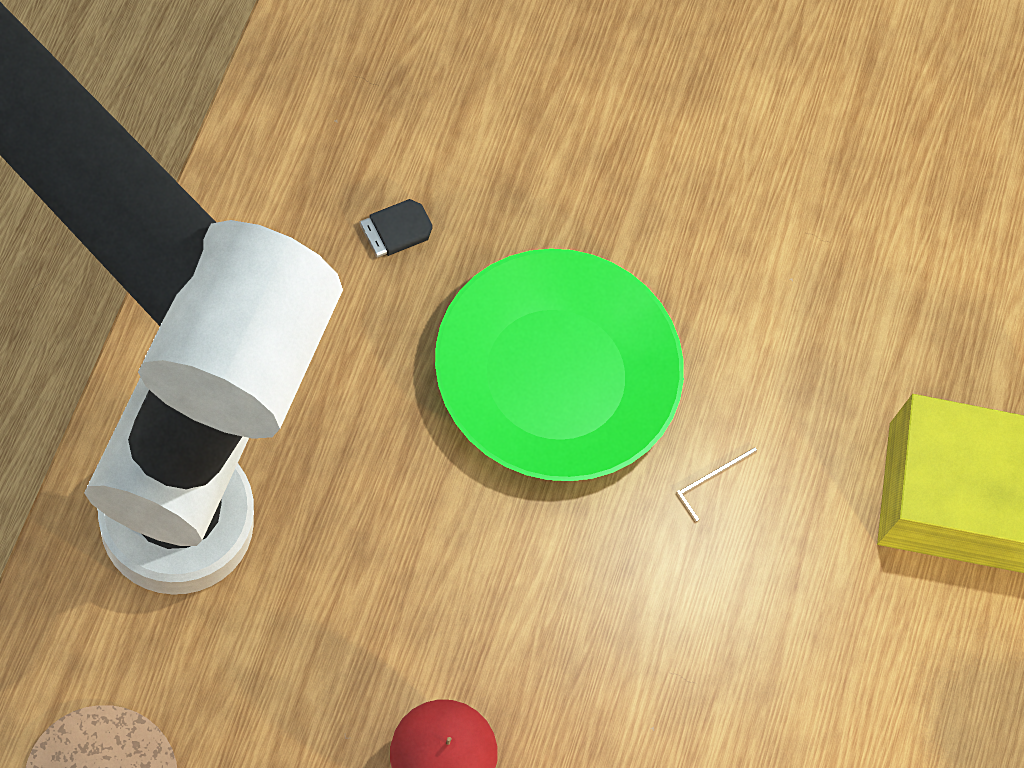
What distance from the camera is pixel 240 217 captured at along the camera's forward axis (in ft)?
4.93

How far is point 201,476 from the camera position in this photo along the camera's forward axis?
1245 millimetres

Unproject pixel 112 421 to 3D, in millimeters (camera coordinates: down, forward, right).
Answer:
(24, 1438, -260)

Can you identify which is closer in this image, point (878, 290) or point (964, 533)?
point (964, 533)

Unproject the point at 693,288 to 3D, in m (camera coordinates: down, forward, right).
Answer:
(-0.066, 1.521, 0.125)

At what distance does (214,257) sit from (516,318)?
1.484 ft

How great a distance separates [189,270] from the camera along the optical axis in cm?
107.1

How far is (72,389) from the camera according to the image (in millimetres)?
2393

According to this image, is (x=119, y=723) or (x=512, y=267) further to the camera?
(x=512, y=267)

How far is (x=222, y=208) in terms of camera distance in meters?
1.50

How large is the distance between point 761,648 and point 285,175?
17.94 inches

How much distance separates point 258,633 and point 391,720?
0.331 feet

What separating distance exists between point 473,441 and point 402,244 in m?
0.15

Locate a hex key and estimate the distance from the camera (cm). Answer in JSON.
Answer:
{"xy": [708, 477], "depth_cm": 146.7}

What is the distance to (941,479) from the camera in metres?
1.43

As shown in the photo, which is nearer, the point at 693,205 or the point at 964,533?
the point at 964,533

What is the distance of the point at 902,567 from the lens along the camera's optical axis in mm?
1462

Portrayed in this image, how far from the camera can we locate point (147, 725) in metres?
1.36
